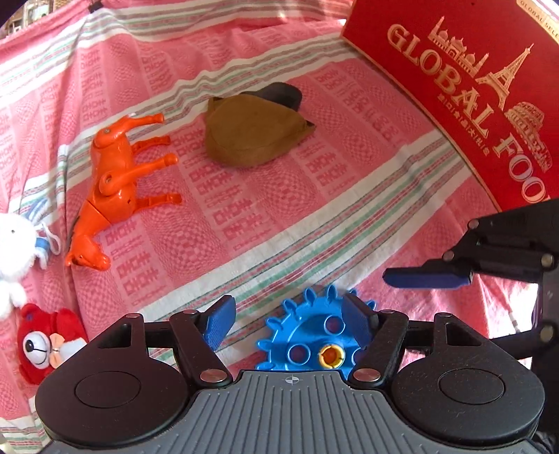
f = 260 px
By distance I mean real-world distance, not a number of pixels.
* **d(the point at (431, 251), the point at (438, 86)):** 21.9 centimeters
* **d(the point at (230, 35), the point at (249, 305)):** 42.6 centimeters
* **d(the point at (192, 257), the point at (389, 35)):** 38.3 centimeters
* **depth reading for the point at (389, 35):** 26.7 centimeters
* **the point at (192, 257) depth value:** 22.4 centimeters
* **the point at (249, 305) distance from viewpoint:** 22.0 centimeters
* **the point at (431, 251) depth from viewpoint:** 25.0 centimeters
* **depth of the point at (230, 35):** 33.8 centimeters
